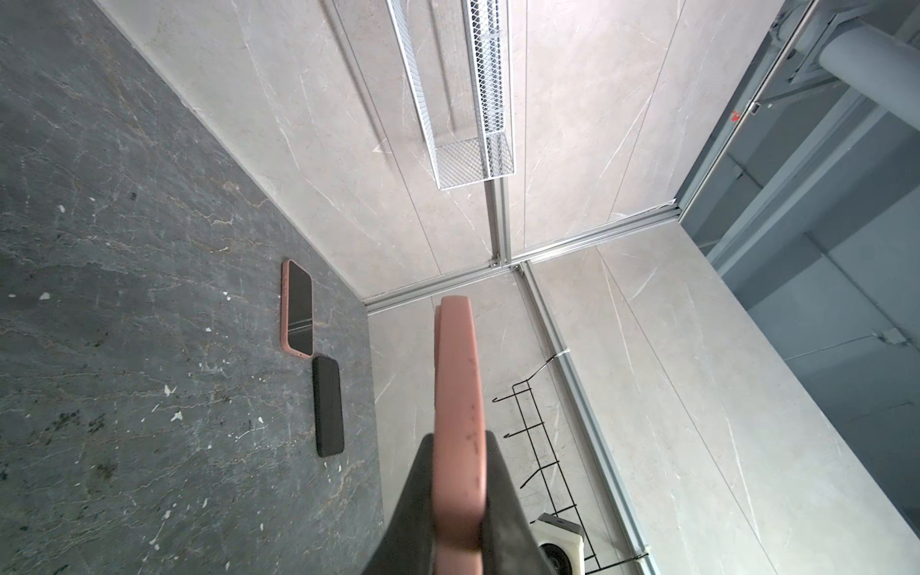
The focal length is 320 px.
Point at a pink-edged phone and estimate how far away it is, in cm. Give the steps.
Pixel: (295, 278)
Edge pixels: (296, 264), (296, 355)
Span in the image = 355 - 264 = 91 px
Physical span ~ 14.9 cm
Depth = focal length * physical span / span in the image = 320 * 14.9 / 91 = 52.4 cm
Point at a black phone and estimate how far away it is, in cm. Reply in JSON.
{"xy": [327, 390], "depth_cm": 55.6}
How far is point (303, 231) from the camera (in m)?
0.68
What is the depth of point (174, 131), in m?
0.38
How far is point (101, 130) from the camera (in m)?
0.30
